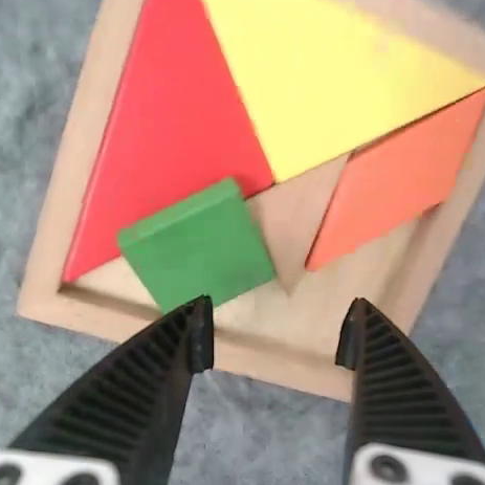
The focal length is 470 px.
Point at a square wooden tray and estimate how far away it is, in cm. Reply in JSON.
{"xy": [75, 201], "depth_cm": 13.4}
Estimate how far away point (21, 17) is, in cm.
12.4
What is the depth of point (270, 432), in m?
0.17
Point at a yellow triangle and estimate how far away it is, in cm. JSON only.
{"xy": [322, 69], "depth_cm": 13.1}
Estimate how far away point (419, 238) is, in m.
0.15
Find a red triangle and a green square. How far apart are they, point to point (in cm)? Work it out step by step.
Red triangle: at (171, 122), depth ~ 12.8 cm
Green square: at (196, 246), depth ~ 13.3 cm
Gap in the image plane ~ 3.5 cm
Depth gap = 13.3 - 12.8 = 0.5 cm
Straight-line distance = sqrt(gap in the image plane**2 + depth gap**2) = sqrt(3.5**2 + 0.5**2) = 3.5 cm
